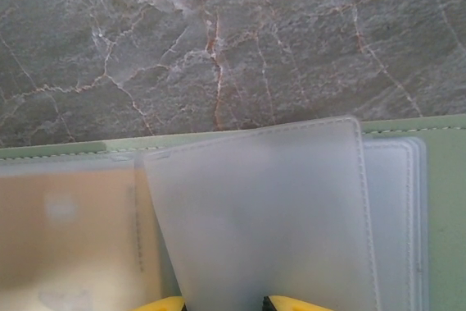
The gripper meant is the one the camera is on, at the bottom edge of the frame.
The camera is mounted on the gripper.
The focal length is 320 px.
distance left right from fingers to the bowed frosted sleeve @ (268, 217)?
right 1.0cm
Going by the picture from the wrist, should the gripper shift up or shift down to point at the bowed frosted sleeve @ (268, 217)?
Options: up | down
up
